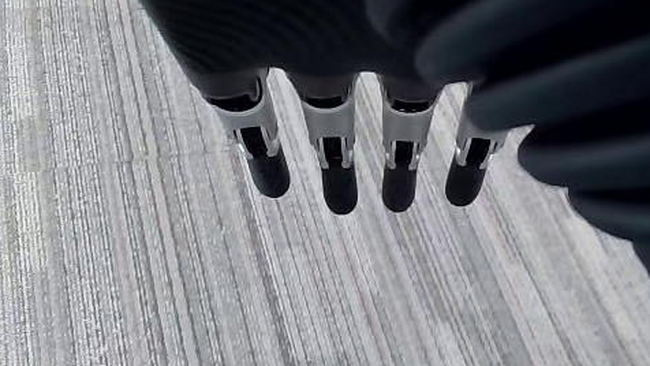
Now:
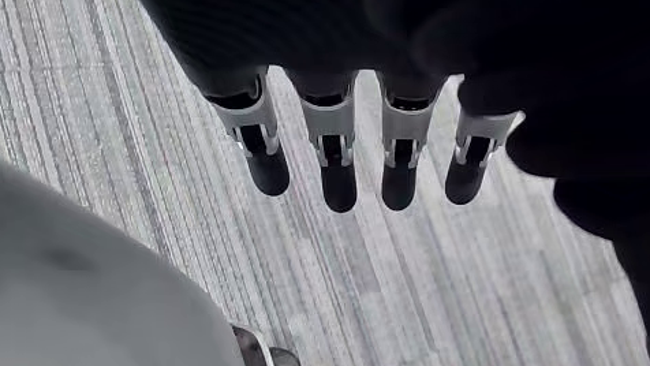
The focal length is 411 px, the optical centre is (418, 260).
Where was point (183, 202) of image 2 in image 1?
[306, 287]
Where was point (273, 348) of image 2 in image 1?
out of view
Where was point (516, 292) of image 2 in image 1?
out of view
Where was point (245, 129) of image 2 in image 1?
on the gripper
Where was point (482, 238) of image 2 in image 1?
out of view
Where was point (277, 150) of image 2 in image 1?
on the gripper
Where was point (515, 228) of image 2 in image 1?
out of view
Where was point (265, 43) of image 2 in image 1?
on the gripper
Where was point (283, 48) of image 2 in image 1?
on the gripper
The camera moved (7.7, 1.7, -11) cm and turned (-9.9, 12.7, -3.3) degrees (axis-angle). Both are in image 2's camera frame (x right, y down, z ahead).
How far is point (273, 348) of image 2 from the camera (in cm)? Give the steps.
Same point in image 1: out of view, so can't triangulate
Depth by eye ≈ 48.7 cm
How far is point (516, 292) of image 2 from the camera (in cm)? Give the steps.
Same point in image 1: out of view, so can't triangulate
Depth by eye ≈ 67.4 cm
